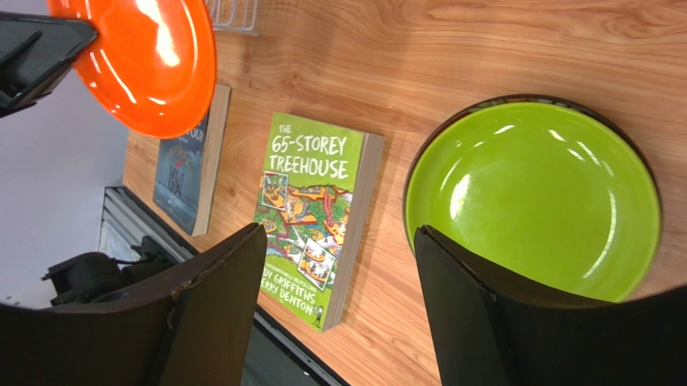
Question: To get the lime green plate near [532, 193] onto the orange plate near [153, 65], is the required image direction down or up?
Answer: up

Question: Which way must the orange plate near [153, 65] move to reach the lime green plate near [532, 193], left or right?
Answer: right

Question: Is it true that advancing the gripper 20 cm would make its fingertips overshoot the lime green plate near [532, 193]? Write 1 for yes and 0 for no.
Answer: 1

